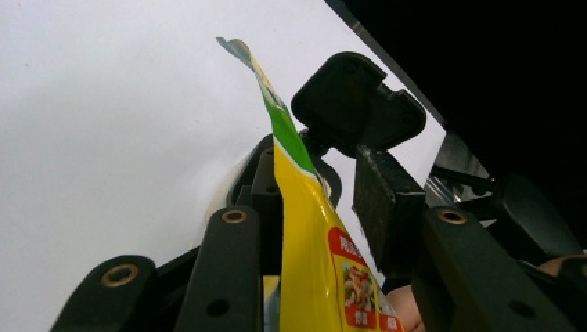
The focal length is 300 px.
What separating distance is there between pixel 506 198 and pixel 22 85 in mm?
488

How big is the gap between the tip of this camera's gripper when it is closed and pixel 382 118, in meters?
0.096

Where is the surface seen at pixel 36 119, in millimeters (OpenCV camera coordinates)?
(-192, -35, 222)

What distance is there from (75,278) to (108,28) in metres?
0.211

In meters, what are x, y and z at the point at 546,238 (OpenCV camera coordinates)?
(0.309, 0.089, 0.365)

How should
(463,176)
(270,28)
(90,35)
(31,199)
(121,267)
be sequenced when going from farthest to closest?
(463,176) > (270,28) > (90,35) > (31,199) > (121,267)

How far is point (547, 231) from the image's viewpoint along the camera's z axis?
37.3 centimetres

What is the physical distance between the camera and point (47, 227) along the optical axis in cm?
20.7

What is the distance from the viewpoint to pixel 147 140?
0.836 feet

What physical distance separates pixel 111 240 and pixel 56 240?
0.033 meters

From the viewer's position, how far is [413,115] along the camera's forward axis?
17.8 cm

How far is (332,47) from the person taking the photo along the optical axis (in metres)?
0.396

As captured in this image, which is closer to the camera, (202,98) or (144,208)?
(144,208)

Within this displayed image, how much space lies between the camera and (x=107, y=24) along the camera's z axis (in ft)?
0.876

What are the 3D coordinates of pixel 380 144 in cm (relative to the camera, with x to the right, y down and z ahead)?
(6.0, -1.5, 20.8)

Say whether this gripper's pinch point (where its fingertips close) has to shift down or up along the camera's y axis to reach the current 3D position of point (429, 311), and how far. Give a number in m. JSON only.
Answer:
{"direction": "down", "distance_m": 0.034}

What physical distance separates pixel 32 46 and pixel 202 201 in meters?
0.180

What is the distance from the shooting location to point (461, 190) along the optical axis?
1463 millimetres

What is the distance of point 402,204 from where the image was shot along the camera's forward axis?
77mm

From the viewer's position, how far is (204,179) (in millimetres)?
268

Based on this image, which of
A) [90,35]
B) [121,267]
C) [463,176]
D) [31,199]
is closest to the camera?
[121,267]

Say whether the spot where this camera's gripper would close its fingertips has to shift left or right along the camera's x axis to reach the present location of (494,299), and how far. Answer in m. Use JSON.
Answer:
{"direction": "right", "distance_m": 0.025}

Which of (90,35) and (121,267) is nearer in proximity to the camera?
(121,267)

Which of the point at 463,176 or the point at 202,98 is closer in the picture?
the point at 202,98

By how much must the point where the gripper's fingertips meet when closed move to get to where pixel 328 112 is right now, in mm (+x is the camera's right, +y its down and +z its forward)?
(14, -38, 92)

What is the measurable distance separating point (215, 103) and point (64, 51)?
126 millimetres

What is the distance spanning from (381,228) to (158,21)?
304mm
